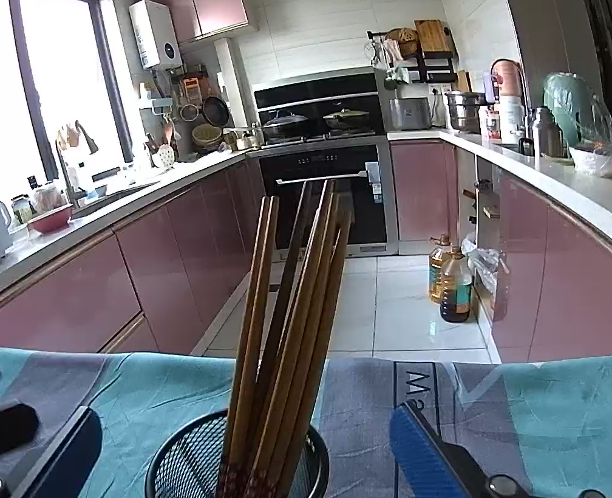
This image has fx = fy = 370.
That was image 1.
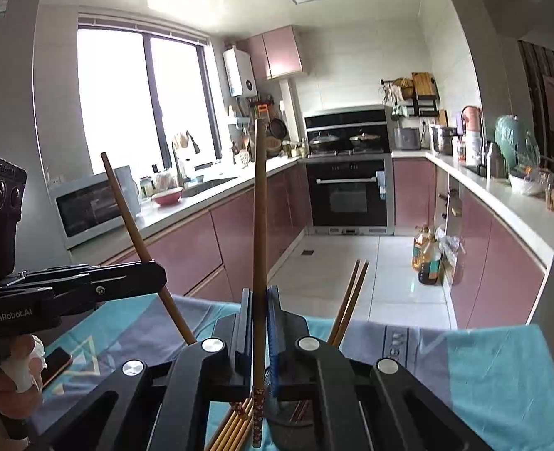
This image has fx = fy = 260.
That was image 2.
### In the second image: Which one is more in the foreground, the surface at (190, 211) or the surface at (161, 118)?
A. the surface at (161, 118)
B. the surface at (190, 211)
B

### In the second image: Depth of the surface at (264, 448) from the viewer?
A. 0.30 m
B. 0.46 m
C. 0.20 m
C

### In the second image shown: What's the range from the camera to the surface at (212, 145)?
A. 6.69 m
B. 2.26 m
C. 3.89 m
B

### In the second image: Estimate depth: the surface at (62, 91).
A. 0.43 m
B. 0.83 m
B

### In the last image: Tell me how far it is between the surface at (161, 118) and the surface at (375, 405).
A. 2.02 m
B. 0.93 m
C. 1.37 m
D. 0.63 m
A

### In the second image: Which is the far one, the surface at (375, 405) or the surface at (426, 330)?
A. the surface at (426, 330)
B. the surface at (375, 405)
A

